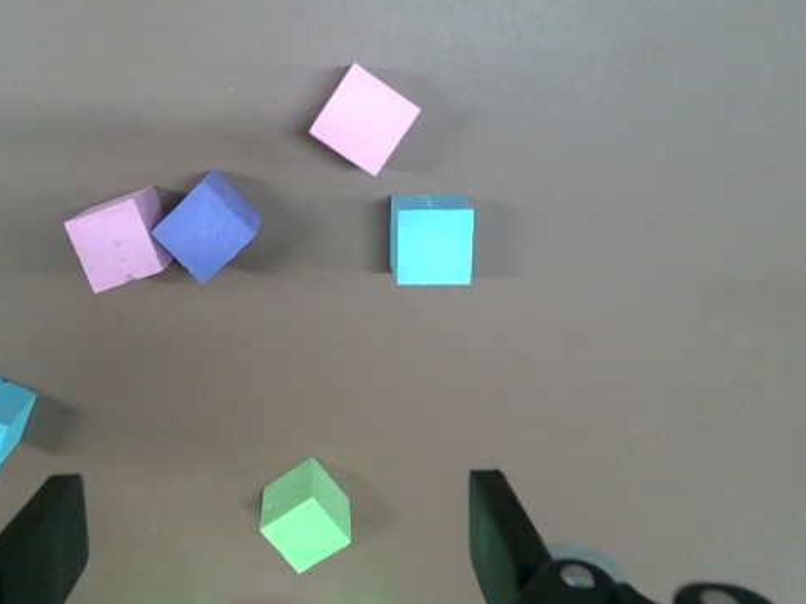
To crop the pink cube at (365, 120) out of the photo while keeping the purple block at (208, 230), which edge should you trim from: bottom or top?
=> Top
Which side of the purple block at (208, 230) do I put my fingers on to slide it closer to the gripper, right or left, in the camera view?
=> Left
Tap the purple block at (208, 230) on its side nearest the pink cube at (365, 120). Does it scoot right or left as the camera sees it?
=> Left
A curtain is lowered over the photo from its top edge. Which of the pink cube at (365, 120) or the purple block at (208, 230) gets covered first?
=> The pink cube
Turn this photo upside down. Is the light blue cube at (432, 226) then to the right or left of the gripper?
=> Left
